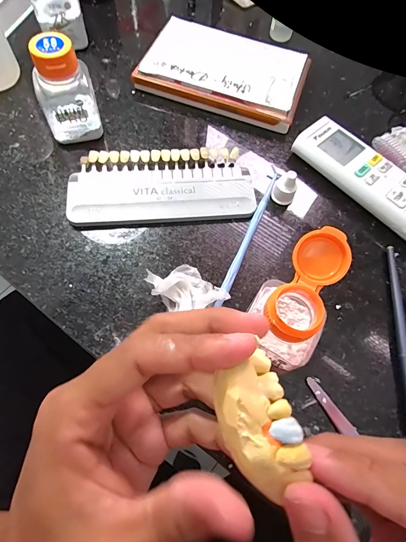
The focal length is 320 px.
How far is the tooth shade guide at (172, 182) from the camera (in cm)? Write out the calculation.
Opposite edges: (66, 194), (253, 188)
True span ≈ 15.3 cm
Apparent span = √((253 - 66)² + (194 - 188)²) = 187 px
Depth = focal length · true span / apparent span = 320 · 15.3 / 187 = 26.2 cm
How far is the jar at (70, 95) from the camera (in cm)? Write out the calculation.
Opposite edges: (48, 31), (76, 143)
True span ≈ 9.1 cm
Apparent span = √((76 - 48)² + (143 - 31)²) = 115 px
Depth = focal length · true span / apparent span = 320 · 9.1 / 115 = 25.3 cm
